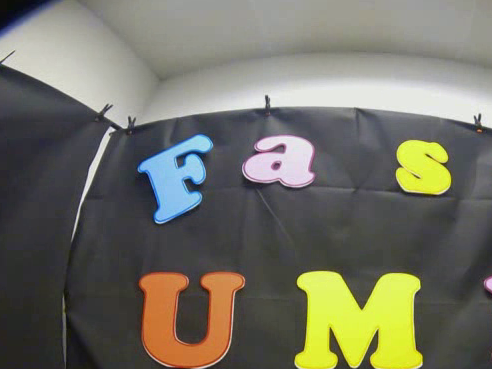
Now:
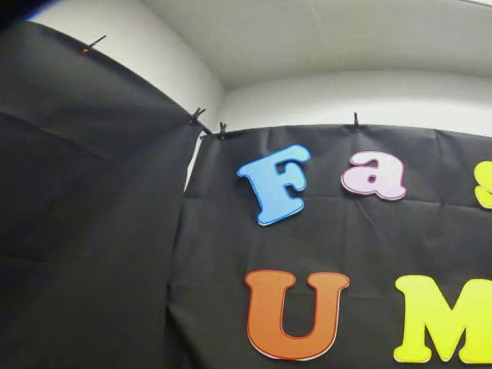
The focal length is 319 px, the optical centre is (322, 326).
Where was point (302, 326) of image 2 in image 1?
[196, 332]
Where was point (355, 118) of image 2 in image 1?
[267, 101]
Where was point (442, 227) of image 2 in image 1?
[354, 216]
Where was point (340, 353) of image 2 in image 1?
[236, 360]
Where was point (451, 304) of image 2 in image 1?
[361, 303]
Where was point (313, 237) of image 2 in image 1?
[210, 234]
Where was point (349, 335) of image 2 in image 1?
[245, 341]
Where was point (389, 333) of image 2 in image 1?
[289, 337]
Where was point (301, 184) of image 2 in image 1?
[200, 176]
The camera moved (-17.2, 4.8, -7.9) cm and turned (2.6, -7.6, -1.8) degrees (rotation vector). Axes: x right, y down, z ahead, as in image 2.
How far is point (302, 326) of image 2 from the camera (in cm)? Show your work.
Same point in image 1: (196, 332)
Lens distortion: too large to triangulate
Depth ≈ 92.1 cm
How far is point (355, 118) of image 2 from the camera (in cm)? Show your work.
Same point in image 1: (267, 101)
Lens distortion: too large to triangulate
Depth ≈ 101.4 cm
